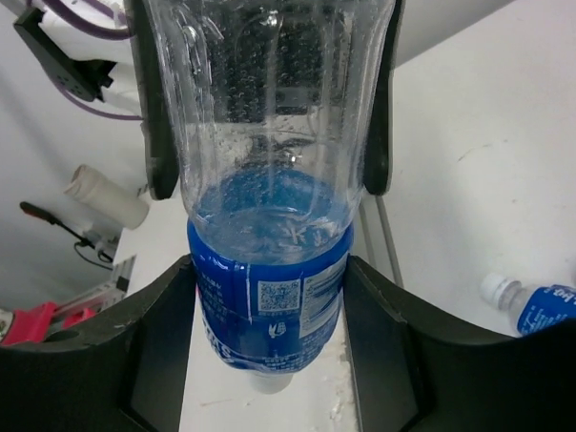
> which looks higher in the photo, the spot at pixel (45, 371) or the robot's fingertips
the robot's fingertips
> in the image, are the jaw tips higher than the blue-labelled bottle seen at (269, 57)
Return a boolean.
false
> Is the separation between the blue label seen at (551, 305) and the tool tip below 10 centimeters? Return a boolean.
false
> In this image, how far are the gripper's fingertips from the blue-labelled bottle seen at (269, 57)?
8 centimeters
